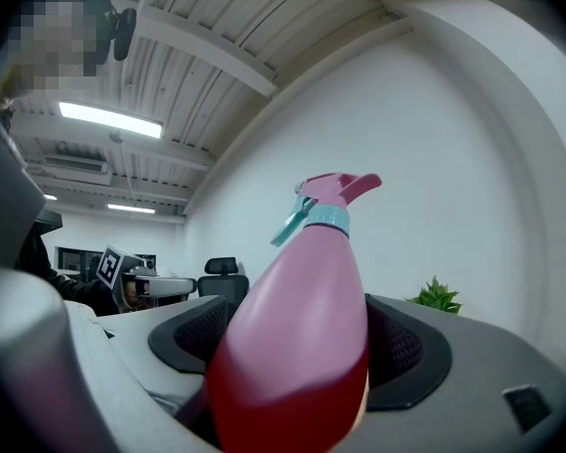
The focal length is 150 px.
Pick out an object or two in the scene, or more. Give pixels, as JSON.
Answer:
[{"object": "spray bottle", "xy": [300, 335]}]

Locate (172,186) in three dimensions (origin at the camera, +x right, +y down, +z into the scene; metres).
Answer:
(-3.894, -1.365, 4.538)

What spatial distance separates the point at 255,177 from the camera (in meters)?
2.007

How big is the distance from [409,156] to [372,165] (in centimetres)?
28.0

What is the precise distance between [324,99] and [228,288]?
2.479m

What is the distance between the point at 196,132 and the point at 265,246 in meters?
2.906

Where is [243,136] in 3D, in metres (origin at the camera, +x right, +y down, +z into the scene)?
(-0.681, -1.513, 2.274)

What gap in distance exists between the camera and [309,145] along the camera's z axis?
4.608 ft

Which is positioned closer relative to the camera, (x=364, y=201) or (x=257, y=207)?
(x=364, y=201)

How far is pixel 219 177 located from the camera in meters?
2.972

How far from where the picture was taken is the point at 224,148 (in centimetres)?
283.1

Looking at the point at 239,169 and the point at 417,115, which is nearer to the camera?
the point at 417,115

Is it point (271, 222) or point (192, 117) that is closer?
point (271, 222)

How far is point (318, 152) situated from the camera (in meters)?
1.325

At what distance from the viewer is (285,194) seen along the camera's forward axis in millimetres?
1574

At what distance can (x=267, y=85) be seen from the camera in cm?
154.3

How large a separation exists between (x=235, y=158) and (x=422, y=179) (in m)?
2.707

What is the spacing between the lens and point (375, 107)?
0.932 meters
